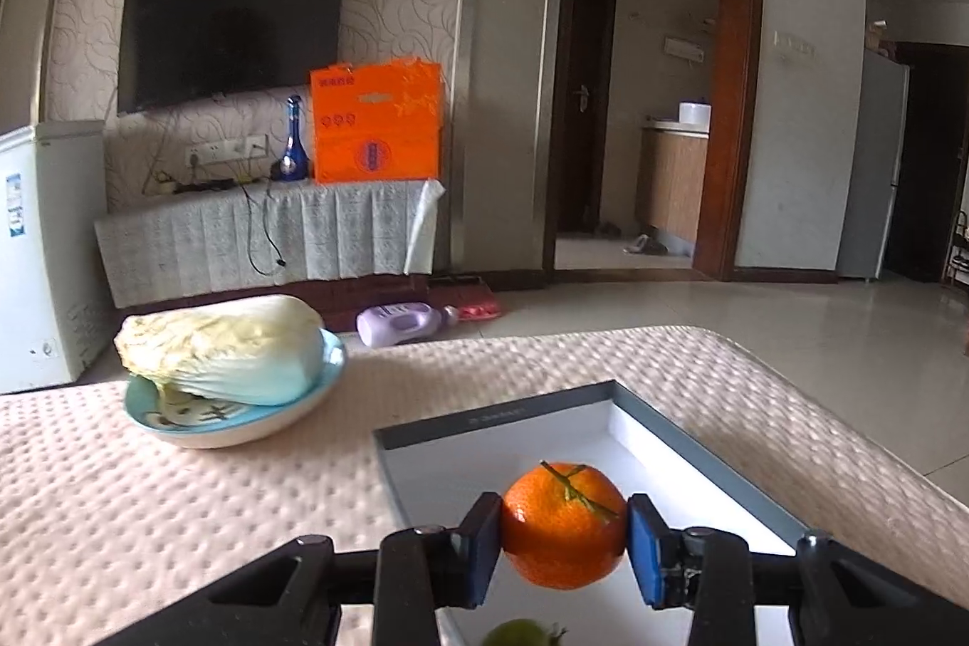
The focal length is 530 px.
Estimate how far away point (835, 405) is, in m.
1.571
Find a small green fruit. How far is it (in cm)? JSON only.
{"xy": [522, 637], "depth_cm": 19.8}
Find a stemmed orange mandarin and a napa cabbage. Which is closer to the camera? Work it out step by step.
Stemmed orange mandarin: pixel (565, 525), depth ≈ 13.4 cm
Napa cabbage: pixel (218, 348), depth ≈ 34.0 cm
Compare the depths: 13.4 < 34.0
Closer: stemmed orange mandarin
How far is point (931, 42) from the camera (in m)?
2.886
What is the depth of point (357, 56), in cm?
164.1
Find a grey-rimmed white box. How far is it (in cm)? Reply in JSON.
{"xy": [717, 484], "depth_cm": 29.6}
